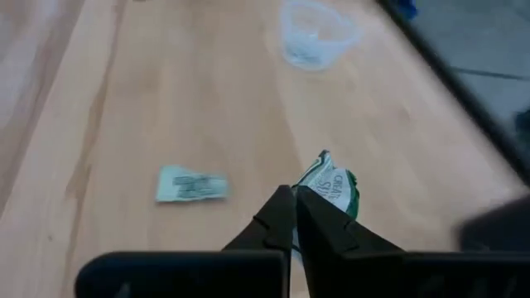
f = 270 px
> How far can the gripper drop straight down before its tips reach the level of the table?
I'd estimate 124 mm.
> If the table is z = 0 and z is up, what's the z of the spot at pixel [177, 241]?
It's 0 mm up.
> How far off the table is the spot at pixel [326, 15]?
It's 48 mm up.
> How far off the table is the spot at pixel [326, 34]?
Its height is 34 mm.
